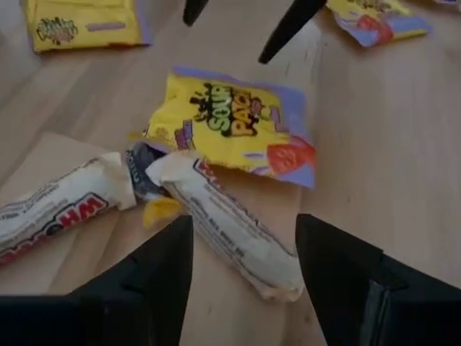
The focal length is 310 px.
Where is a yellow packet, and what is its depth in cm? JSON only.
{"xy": [70, 24], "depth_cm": 19.3}
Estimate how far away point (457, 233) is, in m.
0.154
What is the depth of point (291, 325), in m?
0.123
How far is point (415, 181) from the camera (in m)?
0.168
